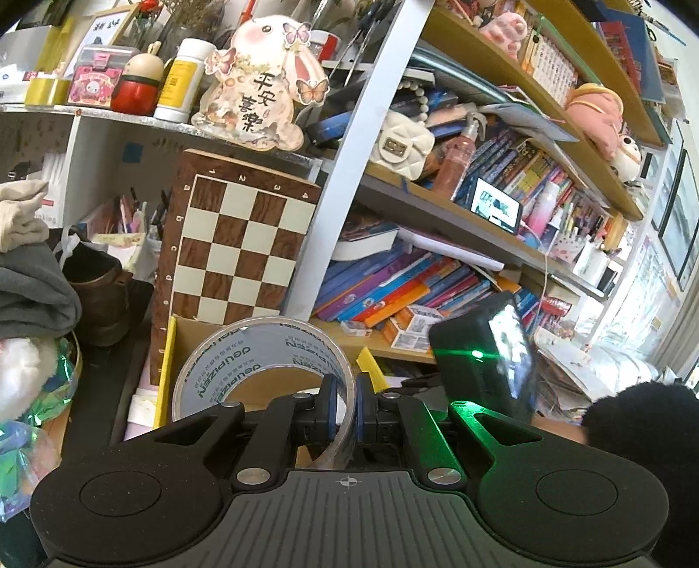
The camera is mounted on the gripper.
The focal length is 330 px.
how far away is point 500,185 from the camera in this shot
I'd estimate 23.0 inches.

What's the distance to point 353,286 from the camera position?
That's 23.3 inches.

Which is closer: point 562,145, point 192,336?
That would be point 192,336.

Checking: how far is point 237,340 from my camera right now?
About 5.9 inches from the camera.

What is the depth value of point 330,403?
About 4.0 inches.

How much is the distance from point 390,49 to point 562,145?
It comes to 19.4 inches.

